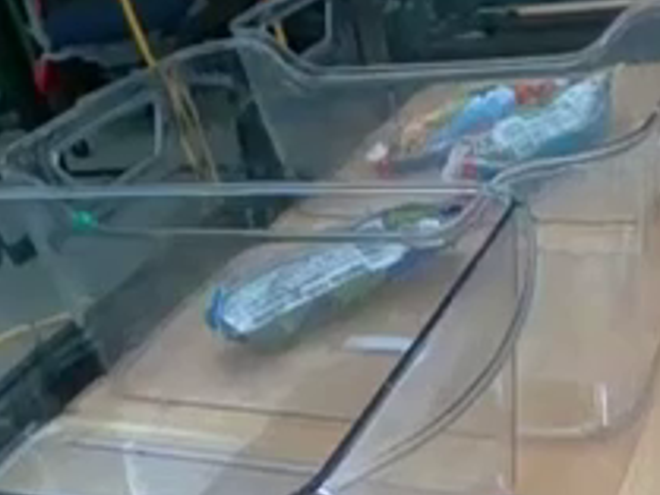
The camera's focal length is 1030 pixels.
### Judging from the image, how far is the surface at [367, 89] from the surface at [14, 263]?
Around 21.1 cm, point to point.

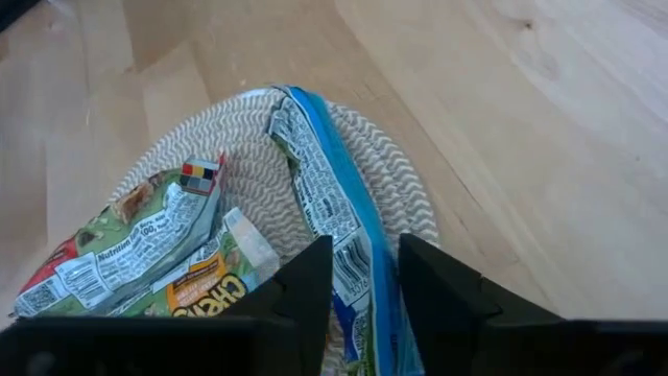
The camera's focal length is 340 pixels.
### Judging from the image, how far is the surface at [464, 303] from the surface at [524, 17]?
Around 15.8 cm, point to point.

